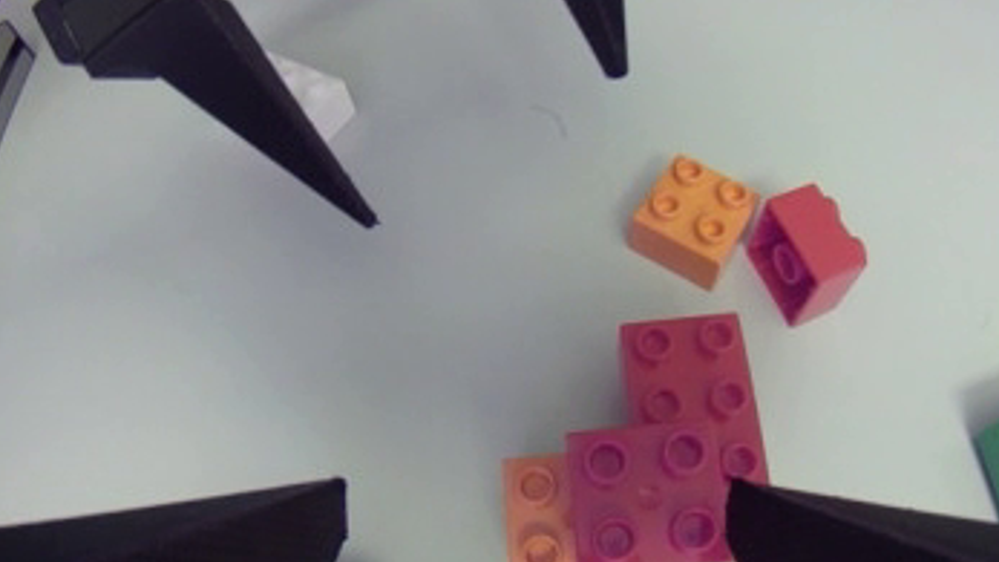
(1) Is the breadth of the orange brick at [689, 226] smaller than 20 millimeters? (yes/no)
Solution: No
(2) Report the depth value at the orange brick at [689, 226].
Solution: I'd say 0.197 meters.
